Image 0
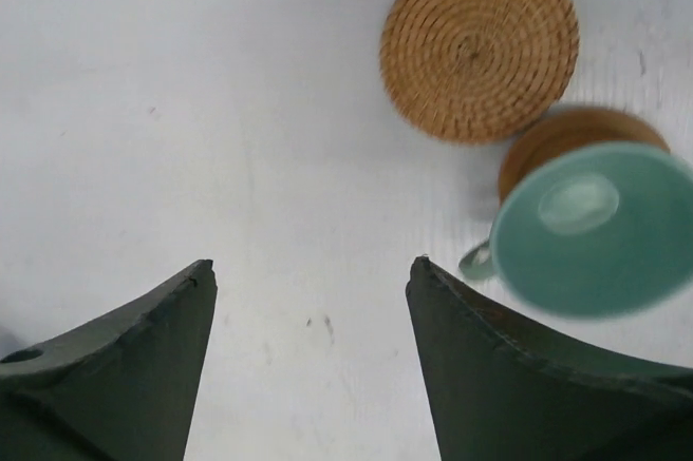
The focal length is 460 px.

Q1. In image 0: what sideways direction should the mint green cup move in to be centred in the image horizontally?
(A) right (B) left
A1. (B)

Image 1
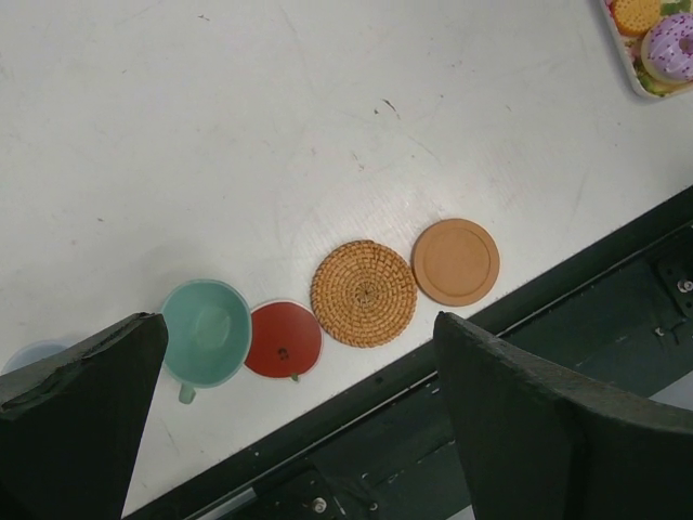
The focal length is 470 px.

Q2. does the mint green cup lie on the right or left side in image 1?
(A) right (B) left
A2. (B)

